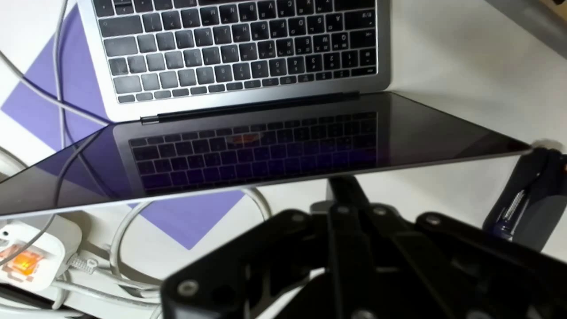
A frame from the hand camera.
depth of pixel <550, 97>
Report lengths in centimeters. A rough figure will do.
38 centimeters
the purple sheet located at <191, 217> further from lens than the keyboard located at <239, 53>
yes
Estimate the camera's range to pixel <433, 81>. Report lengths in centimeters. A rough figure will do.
36 centimeters
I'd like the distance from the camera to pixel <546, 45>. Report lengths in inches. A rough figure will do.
14 inches
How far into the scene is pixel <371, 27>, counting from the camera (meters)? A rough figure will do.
0.34 meters
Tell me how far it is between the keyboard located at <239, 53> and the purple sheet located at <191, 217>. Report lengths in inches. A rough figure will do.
8 inches
